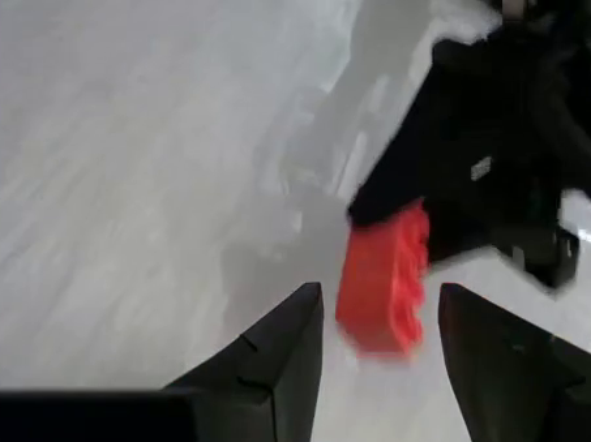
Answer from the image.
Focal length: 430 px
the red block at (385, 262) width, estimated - 1.2 inches.
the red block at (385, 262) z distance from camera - 6.0 inches.
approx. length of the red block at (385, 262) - 1.9 inches.
